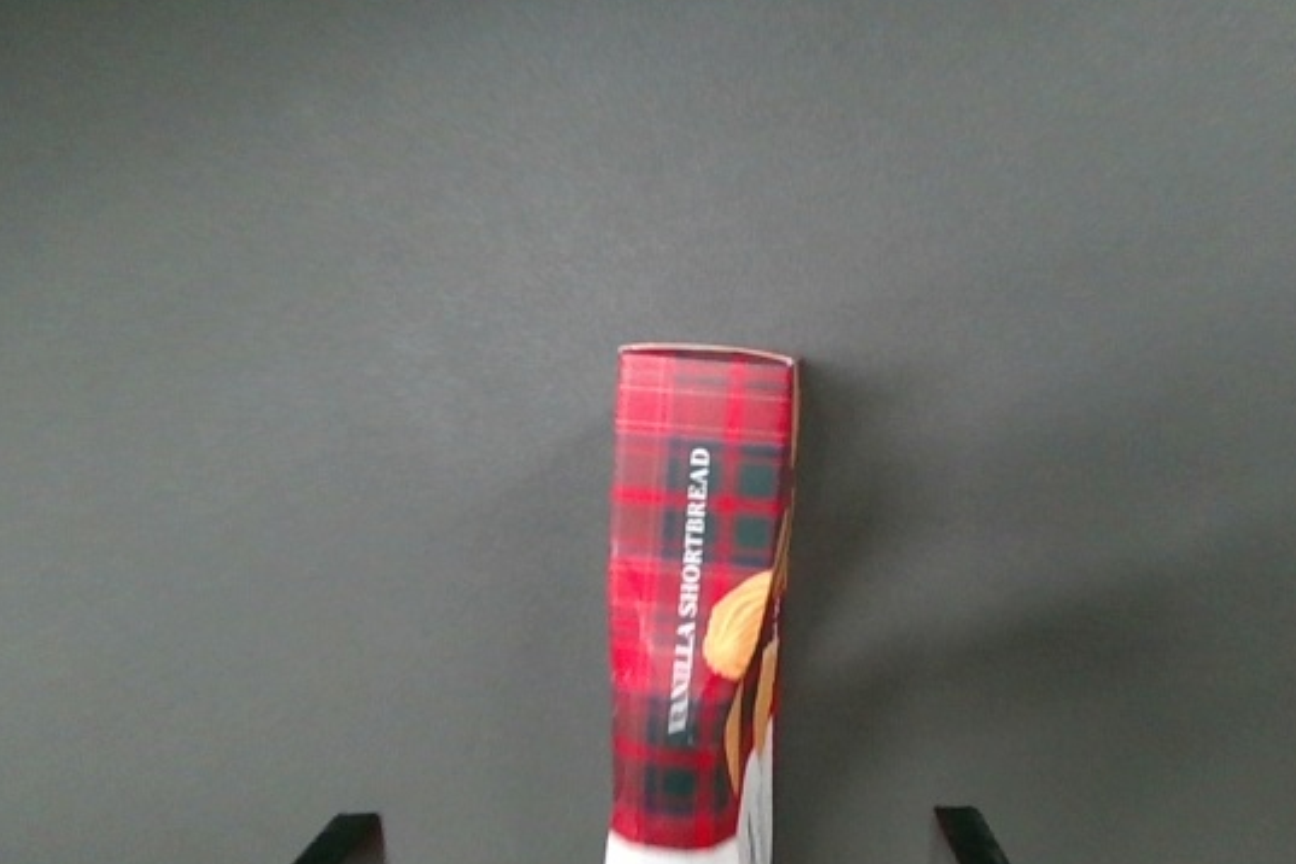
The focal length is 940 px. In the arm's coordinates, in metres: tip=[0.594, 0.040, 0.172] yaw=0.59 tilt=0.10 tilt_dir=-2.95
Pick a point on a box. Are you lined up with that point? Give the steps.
Box: pixel (698, 652)
Spot straight below the gripper: (690, 710)
Error right in the picture ≈ 0.002 m
Error up in the picture ≈ 0.014 m
Picture right, in the arm's axes = (cos(yaw), sin(yaw)) = (cos(0.59), sin(0.59)) = (0.831, 0.556)
Picture up, in the arm's axes = (-sin(yaw), cos(yaw)) = (-0.556, 0.831)
Move = error right × picture right + error up × picture up = 0.002 × (0.831, 0.556) + 0.014 × (-0.556, 0.831) = (-0.006, 0.013) m
Goal = tip + move = (0.594, 0.040) + (-0.006, 0.013) = (0.588, 0.053) m
Length of the move = √((-0.006)² + 0.013²) = 0.014 m
Lined up (within 0.02 m)? 0.014 < 0.02, so yes
